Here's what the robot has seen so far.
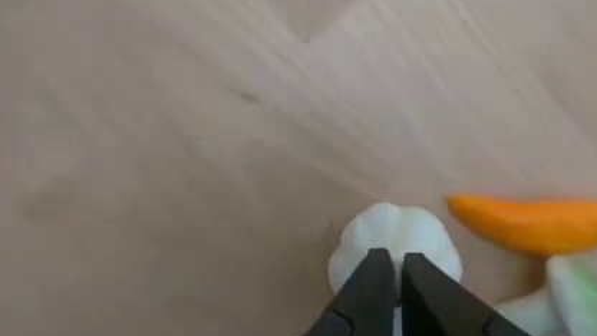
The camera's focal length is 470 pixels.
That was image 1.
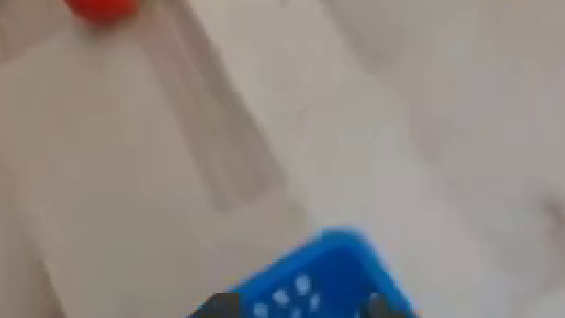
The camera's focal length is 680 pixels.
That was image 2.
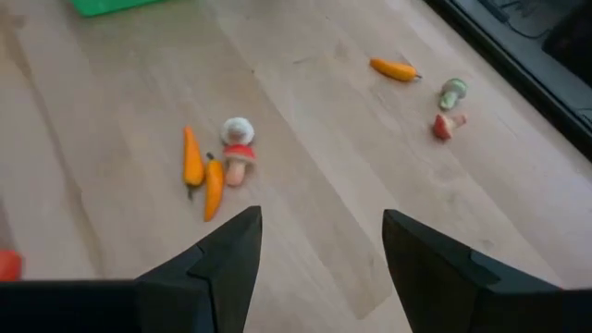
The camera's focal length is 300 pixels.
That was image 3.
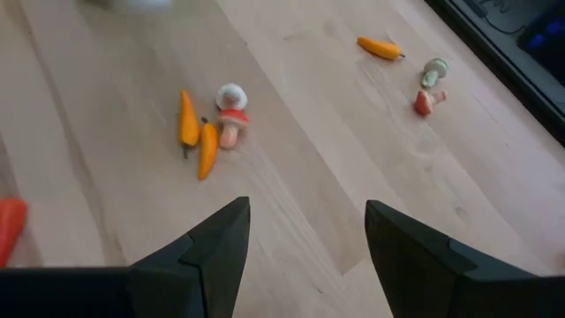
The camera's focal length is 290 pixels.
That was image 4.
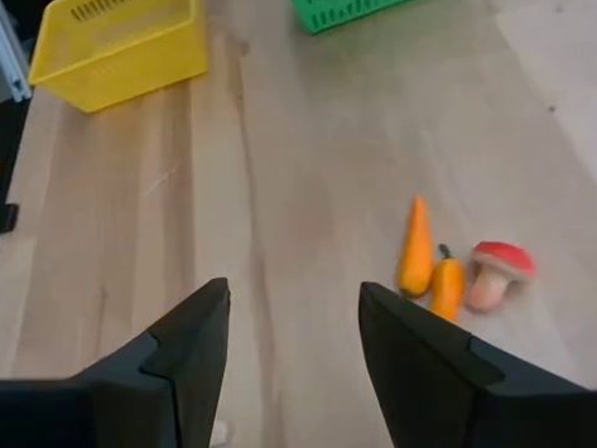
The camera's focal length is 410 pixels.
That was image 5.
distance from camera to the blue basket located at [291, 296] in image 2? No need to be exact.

The blue basket located at [291, 296] in image 2 has a depth from the camera of 19 centimetres.

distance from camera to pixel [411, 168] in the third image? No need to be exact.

The distance between the lens and pixel [411, 168] in the third image is 30 centimetres.

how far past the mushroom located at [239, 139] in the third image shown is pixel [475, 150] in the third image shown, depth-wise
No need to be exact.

With the mushroom located at [239, 139] in the third image shown set to zero depth, pixel [475, 150] in the third image shown sits at 6 centimetres.

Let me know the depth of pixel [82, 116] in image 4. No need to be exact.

Pixel [82, 116] in image 4 is at a depth of 25 centimetres.

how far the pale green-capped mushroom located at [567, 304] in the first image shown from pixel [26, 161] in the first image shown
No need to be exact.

distance from the pale green-capped mushroom located at [567, 304] in the first image shown to pixel [26, 161] in the first image shown is roughly 16 centimetres

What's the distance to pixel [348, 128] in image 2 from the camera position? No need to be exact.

The distance between the lens and pixel [348, 128] in image 2 is 24 centimetres.

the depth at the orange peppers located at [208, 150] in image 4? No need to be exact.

Seen from the camera, the orange peppers located at [208, 150] in image 4 lies at a depth of 25 centimetres.

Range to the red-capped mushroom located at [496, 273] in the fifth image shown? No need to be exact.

The distance from the camera to the red-capped mushroom located at [496, 273] in the fifth image shown is 21 centimetres.

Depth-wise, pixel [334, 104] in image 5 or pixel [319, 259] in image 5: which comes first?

Looking at pixel [334, 104] in image 5 and pixel [319, 259] in image 5, what sits nearer the lens is pixel [319, 259] in image 5.

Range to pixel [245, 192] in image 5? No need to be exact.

Looking through the camera, pixel [245, 192] in image 5 is about 28 centimetres away.

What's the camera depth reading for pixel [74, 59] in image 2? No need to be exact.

Along the camera's viewing axis, pixel [74, 59] in image 2 is 27 centimetres out.

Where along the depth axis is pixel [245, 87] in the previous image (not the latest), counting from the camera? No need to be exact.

Pixel [245, 87] in the previous image (not the latest) appears at a camera distance of 30 centimetres.

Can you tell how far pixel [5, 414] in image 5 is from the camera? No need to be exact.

Seen from the camera, pixel [5, 414] in image 5 lies at a depth of 3 centimetres.

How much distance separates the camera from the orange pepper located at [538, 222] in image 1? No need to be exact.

Relative to the camera, the orange pepper located at [538, 222] in image 1 sits at a depth of 13 centimetres.

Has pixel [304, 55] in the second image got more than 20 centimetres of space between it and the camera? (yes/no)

yes

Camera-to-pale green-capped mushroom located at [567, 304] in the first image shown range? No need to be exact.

In camera coordinates, the pale green-capped mushroom located at [567, 304] in the first image shown has a depth of 12 centimetres.

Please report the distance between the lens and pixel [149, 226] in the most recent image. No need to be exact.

The distance from the camera to pixel [149, 226] in the most recent image is 29 centimetres.

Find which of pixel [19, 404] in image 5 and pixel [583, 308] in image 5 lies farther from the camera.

From the camera's viewpoint, the farther of pixel [19, 404] in image 5 and pixel [583, 308] in image 5 is pixel [583, 308] in image 5.

